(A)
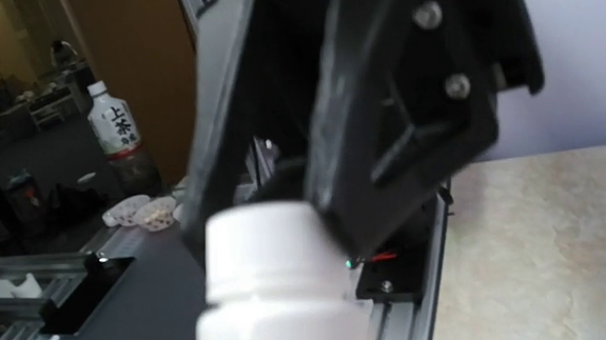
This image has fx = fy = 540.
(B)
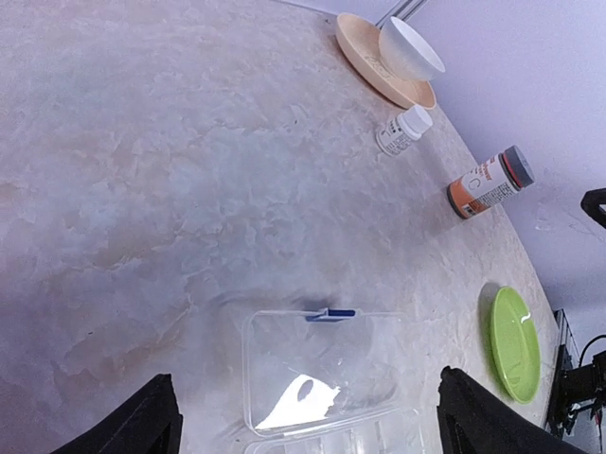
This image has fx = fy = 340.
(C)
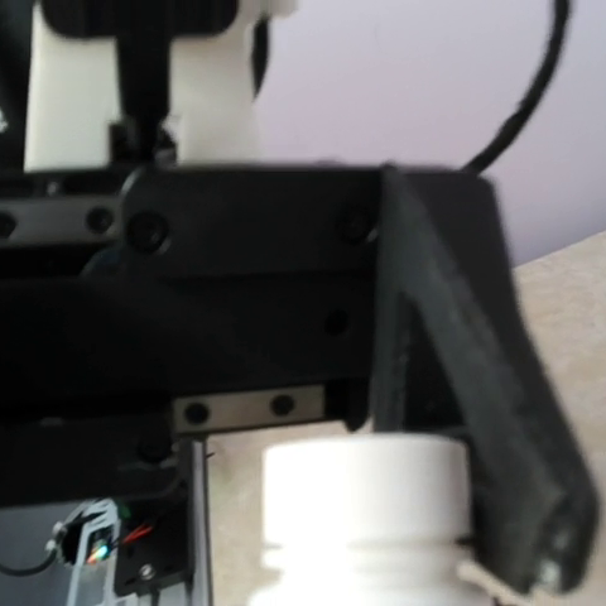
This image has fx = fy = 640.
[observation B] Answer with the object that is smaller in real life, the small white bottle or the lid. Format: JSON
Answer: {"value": "small white bottle"}
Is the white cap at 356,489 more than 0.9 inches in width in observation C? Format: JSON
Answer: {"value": false}
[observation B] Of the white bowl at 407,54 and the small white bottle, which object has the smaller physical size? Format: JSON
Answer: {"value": "small white bottle"}
